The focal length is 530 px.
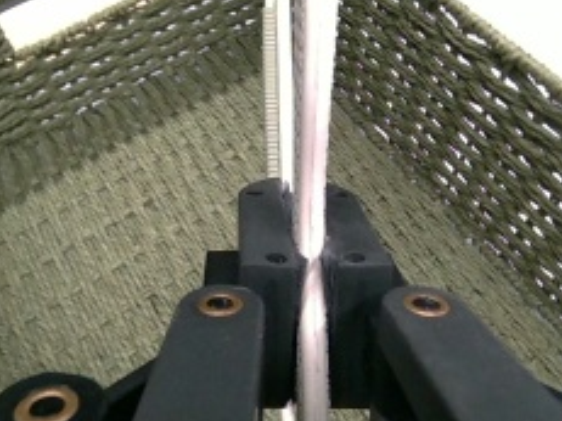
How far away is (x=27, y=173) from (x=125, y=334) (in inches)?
5.04

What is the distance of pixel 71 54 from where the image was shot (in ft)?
1.02

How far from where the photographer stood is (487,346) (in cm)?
6.9

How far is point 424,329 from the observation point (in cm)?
7.2

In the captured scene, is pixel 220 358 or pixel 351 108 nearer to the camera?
pixel 220 358

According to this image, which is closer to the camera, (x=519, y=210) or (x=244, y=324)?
(x=244, y=324)

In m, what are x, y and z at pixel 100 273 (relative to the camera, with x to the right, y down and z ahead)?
(-0.102, 0.036, 0.293)

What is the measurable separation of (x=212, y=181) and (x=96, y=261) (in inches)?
3.29

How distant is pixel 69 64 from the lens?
317mm

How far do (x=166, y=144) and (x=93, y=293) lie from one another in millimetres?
106

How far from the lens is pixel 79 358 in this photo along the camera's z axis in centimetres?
26.9

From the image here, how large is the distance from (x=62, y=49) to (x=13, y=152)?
7.7 centimetres

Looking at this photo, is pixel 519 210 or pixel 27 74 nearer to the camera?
pixel 519 210

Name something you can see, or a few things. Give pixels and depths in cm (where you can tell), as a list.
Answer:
- basket (47, 239): 30.5 cm
- thin pale hanger (315, 91)

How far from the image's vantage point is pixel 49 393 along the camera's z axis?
61 mm

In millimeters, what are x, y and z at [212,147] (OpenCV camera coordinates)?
(-44, -40, 336)

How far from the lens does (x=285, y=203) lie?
0.11 metres

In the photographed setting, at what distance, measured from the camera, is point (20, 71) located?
29.8 centimetres
